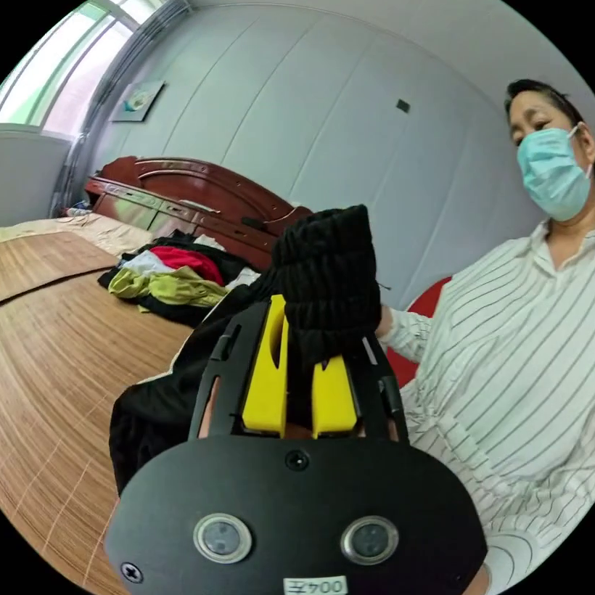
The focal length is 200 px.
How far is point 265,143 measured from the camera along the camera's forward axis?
4.345 feet

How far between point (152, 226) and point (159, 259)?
0.756 m

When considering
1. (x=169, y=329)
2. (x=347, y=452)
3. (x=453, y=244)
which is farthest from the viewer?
(x=453, y=244)

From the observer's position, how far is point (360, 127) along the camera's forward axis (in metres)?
1.280

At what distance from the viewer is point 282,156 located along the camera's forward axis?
1364 mm

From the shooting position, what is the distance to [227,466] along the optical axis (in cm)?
4.2

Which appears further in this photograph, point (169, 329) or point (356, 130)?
point (356, 130)

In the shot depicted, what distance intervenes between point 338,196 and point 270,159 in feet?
1.986

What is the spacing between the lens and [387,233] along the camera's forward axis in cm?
158.9

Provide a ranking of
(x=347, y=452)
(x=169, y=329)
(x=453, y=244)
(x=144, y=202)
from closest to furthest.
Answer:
(x=347, y=452) → (x=169, y=329) → (x=144, y=202) → (x=453, y=244)

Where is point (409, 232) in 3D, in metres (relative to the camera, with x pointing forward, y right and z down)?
(1.581, 0.974, -0.567)

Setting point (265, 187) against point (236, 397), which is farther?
point (265, 187)

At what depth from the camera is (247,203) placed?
1.386 metres

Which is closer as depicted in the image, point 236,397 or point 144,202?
point 236,397

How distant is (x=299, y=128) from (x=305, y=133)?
0.213ft

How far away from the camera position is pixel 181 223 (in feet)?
3.988

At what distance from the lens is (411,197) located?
1472 mm

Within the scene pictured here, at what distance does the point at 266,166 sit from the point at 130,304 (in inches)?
53.36

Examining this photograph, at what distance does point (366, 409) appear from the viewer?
0.209 ft

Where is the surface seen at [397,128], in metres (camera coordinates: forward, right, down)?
(1.248, 0.840, -1.414)

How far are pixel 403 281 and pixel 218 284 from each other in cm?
159.8

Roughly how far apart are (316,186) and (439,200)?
1.117m

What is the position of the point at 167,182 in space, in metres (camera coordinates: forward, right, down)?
(1.320, -1.051, -0.939)
